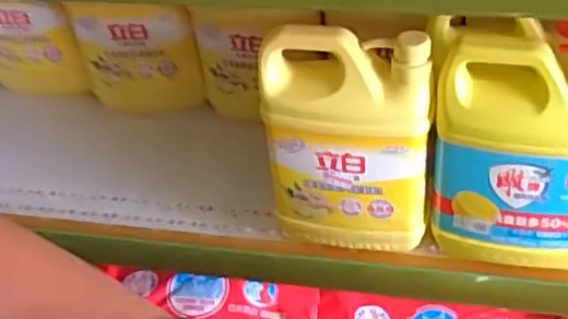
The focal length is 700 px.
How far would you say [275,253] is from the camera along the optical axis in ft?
2.295

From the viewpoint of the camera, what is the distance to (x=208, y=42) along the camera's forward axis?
2.582ft

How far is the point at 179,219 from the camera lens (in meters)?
0.739

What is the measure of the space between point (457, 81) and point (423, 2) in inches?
4.09

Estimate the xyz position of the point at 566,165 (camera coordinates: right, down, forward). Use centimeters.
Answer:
(22.5, 0.5, 54.7)

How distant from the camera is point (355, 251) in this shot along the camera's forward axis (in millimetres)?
674

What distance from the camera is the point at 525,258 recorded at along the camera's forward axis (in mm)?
619

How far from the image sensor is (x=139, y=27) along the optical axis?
803 mm

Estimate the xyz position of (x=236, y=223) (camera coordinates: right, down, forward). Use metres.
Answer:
(-0.048, 0.066, 0.725)

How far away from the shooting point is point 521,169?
1.833ft

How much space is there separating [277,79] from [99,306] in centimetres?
28.2

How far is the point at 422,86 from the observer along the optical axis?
0.559 m

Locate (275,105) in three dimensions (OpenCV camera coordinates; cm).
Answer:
(-0.6, -4.5, 58.5)

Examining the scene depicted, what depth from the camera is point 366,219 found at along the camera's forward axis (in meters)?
0.639

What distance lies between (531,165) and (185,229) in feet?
1.171
